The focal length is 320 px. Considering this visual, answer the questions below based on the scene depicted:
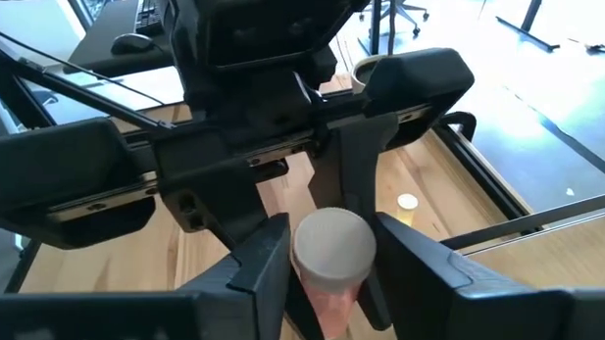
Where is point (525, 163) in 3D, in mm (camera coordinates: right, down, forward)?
(1196, -37, 1681)

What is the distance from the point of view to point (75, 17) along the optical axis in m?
3.046

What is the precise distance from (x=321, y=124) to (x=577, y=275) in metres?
0.275

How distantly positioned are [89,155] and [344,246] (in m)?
0.088

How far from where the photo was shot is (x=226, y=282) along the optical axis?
0.199 feet

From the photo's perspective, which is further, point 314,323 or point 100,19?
point 100,19

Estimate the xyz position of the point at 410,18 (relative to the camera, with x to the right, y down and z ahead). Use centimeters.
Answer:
(101.3, -142.9, 296.6)

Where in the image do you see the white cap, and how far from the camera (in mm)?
[334,243], 101 mm

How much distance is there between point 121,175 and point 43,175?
21mm

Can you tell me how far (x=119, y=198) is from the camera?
118mm

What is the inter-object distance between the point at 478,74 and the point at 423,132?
259.9cm

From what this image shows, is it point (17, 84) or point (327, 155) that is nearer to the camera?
point (327, 155)

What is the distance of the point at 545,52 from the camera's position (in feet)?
8.156

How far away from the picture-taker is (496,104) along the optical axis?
207.0 cm

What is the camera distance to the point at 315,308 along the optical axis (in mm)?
124

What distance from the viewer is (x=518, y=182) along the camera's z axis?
1589 mm

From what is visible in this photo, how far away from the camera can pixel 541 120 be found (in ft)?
6.273

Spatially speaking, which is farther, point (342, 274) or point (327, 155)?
point (327, 155)
